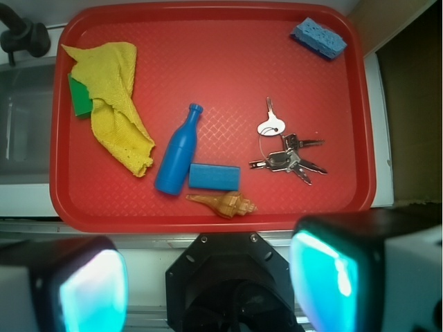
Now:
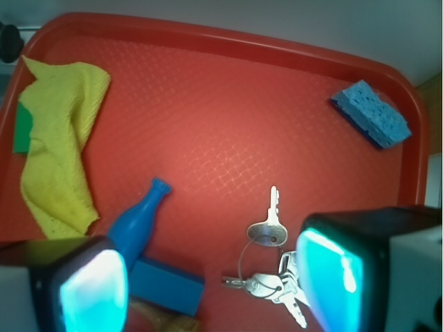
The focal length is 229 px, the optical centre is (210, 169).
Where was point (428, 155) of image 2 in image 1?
[362, 57]
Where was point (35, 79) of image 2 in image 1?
[76, 61]
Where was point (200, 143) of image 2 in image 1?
[211, 80]
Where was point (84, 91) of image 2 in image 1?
[120, 61]
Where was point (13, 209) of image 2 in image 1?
[84, 159]
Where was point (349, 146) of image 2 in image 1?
[309, 63]
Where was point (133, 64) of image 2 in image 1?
[149, 37]
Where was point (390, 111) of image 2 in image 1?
[330, 32]
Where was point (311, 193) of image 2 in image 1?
[292, 97]
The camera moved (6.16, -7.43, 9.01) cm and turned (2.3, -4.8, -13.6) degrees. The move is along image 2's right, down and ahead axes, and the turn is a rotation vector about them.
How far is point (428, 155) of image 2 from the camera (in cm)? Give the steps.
Same point in image 1: (362, 57)
Lens distortion: too large to triangulate
Estimated depth ≈ 18.9 cm
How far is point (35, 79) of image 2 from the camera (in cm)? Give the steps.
Same point in image 1: (76, 61)
Lens distortion: too large to triangulate
Estimated depth ≈ 21.7 cm
